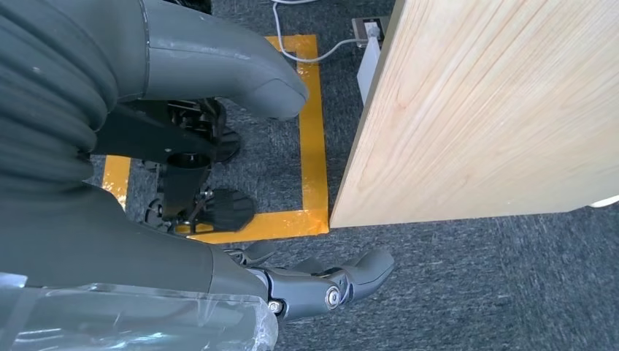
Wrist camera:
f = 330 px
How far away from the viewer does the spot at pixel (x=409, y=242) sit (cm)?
73.5
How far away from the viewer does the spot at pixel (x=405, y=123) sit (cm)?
31.2
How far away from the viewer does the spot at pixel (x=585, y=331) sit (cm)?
68.4
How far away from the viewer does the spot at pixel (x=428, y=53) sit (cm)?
22.1
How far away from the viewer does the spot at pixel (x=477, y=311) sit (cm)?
69.1
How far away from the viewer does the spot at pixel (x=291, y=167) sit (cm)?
79.0
